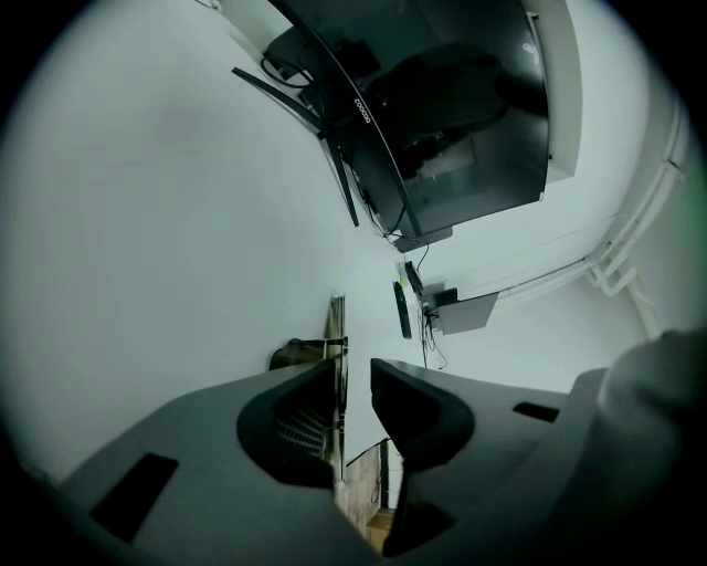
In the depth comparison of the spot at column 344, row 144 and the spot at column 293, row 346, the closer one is the spot at column 293, row 346.
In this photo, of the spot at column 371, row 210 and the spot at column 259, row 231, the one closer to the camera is the spot at column 259, row 231.
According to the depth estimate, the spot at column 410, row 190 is thirty-one centimetres from the camera.
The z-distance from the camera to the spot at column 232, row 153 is ten centimetres.
